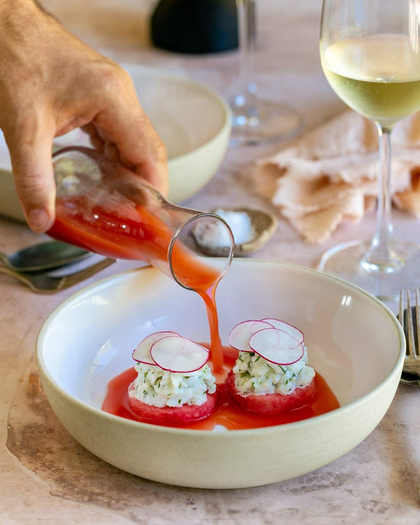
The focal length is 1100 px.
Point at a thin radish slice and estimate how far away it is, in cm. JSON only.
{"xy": [179, 354], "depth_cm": 61.8}
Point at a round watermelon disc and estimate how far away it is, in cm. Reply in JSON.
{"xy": [172, 411], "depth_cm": 61.3}
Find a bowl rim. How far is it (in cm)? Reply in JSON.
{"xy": [214, 434], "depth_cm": 53.4}
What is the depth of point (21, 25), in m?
0.728
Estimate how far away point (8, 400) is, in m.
0.663
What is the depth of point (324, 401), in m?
0.633
